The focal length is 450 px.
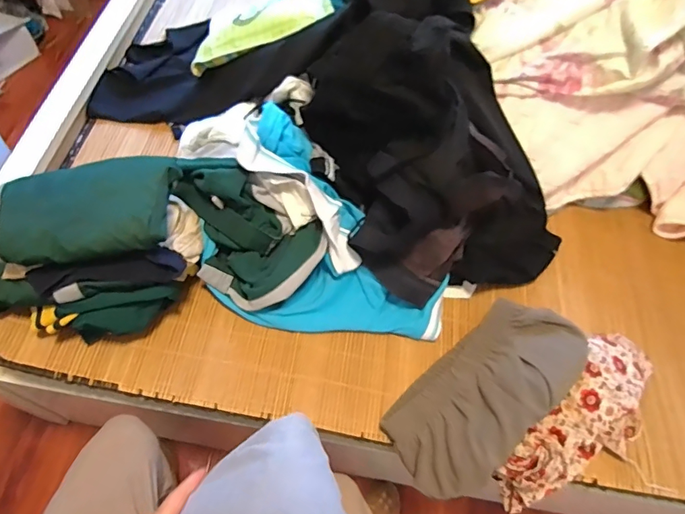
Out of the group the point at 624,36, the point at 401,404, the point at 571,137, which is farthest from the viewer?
the point at 571,137

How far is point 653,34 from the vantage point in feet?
2.386

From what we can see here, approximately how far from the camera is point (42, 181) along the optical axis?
58.7 centimetres

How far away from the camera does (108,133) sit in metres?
0.848

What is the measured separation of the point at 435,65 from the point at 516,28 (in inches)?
10.56

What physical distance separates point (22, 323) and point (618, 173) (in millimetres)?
1029

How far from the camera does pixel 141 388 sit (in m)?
0.657

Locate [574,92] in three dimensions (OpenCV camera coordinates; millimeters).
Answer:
(386, -273, 807)

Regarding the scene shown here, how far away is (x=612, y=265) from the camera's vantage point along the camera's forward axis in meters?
0.873

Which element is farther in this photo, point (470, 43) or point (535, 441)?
point (470, 43)

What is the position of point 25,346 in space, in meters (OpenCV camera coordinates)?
(-0.469, 0.132, 0.615)

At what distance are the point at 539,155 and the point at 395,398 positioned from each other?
0.494 metres

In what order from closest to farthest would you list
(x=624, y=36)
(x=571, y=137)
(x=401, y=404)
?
1. (x=401, y=404)
2. (x=624, y=36)
3. (x=571, y=137)

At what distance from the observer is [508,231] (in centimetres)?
79.7

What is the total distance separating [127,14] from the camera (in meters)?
0.965

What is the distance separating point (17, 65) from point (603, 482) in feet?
6.045

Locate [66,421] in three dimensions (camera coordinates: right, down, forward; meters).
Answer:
(-0.572, 0.341, 0.859)

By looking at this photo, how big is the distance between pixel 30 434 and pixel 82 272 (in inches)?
20.34

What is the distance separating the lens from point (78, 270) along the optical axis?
603mm

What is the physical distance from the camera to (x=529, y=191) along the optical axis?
2.569 feet

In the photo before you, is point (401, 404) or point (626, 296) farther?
point (626, 296)

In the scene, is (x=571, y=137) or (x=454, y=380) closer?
(x=454, y=380)

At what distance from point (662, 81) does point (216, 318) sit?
2.641ft
